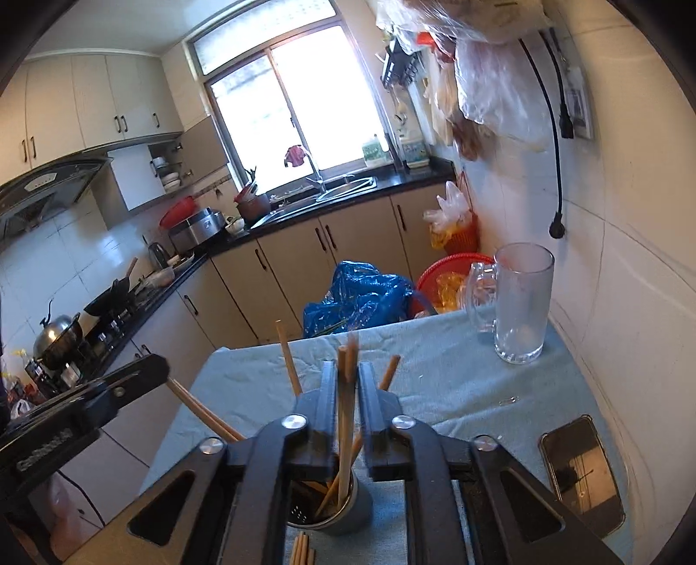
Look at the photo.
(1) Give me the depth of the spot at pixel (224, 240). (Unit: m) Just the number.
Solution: 1.51
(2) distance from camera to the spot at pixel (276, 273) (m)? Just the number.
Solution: 1.48
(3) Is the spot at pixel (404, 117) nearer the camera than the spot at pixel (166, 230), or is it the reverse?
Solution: spot at pixel (404, 117)
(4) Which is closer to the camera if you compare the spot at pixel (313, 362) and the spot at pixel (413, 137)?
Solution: spot at pixel (313, 362)
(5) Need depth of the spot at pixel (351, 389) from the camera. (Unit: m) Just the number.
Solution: 0.12
